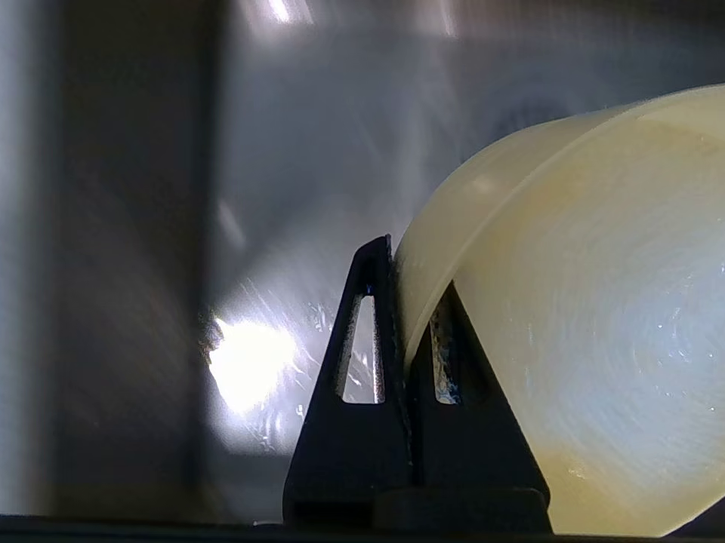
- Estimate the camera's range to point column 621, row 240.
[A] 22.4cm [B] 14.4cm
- [B]
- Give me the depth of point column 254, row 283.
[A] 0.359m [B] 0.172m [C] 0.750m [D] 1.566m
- [A]
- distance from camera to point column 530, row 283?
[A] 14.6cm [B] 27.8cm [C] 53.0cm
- [A]
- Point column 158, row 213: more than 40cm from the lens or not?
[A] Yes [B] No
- [B]
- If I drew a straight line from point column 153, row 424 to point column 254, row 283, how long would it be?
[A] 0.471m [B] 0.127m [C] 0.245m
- [B]
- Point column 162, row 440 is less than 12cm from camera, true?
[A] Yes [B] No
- [B]
